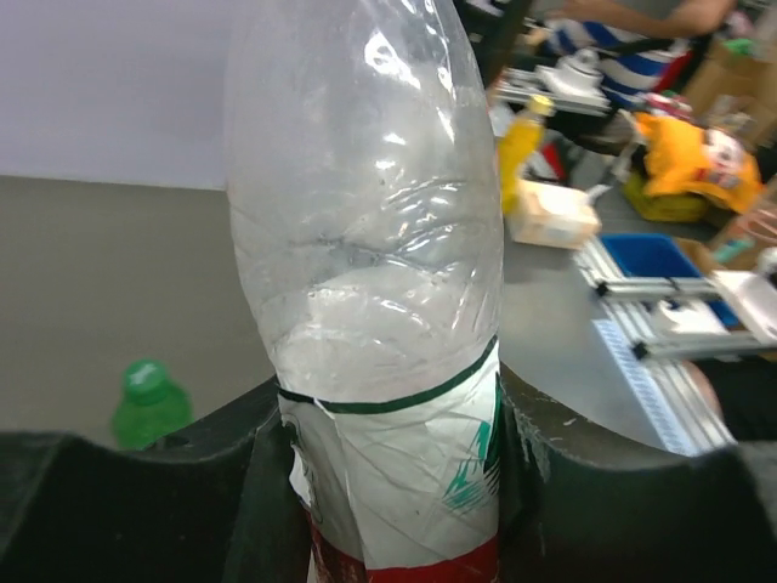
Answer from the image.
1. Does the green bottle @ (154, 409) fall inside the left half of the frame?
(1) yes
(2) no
(1)
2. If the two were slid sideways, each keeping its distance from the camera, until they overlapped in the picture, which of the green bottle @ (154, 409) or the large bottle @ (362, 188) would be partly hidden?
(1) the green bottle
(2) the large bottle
(1)
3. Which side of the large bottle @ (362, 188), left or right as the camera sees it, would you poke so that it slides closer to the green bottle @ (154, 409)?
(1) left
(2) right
(2)
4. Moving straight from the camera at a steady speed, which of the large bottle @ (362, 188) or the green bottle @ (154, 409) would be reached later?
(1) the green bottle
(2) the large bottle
(1)
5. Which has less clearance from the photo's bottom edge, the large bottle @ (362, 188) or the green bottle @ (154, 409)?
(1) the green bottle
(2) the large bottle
(1)
